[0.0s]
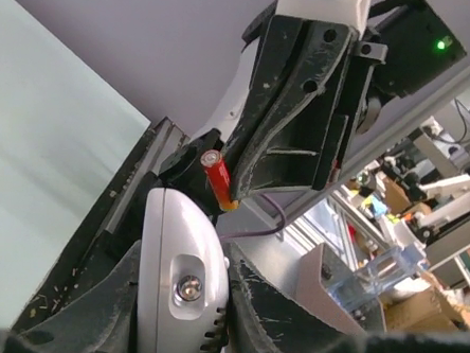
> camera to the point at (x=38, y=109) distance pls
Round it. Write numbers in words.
fifty-seven centimetres
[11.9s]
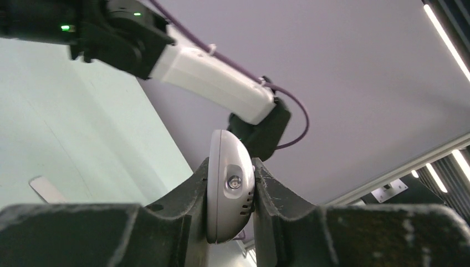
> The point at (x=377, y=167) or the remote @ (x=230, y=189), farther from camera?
the point at (x=377, y=167)
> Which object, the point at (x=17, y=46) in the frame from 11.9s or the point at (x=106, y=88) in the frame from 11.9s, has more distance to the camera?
the point at (x=106, y=88) in the frame from 11.9s
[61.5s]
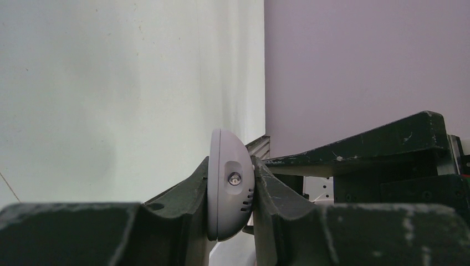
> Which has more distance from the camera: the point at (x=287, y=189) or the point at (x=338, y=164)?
the point at (x=338, y=164)
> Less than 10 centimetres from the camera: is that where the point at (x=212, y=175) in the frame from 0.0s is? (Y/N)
N
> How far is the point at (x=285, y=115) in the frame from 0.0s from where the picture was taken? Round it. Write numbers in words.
twenty-six centimetres
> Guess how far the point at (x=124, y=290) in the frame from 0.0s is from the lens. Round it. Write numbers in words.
ten centimetres
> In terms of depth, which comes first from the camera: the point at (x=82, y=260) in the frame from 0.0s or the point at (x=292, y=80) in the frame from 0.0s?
the point at (x=292, y=80) in the frame from 0.0s
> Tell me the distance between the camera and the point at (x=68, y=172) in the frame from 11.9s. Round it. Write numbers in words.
forty-five centimetres
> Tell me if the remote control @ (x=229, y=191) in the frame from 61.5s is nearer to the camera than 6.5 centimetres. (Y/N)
N
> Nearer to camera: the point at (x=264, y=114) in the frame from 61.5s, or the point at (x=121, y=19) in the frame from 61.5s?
the point at (x=121, y=19) in the frame from 61.5s
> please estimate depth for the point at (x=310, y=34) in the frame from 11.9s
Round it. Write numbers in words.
seventy-nine centimetres
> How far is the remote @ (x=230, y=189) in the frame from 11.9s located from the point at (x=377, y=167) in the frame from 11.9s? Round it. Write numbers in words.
eighty-six centimetres
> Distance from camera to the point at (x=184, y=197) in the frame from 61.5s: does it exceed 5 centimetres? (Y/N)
Y
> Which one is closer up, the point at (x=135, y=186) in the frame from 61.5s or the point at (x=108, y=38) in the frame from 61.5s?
the point at (x=108, y=38) in the frame from 61.5s
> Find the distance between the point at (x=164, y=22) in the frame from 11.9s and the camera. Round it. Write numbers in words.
twenty-eight centimetres
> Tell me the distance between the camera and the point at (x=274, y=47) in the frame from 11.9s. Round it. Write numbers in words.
eighty-one centimetres
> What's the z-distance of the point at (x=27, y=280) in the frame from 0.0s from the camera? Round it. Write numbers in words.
thirty-nine centimetres
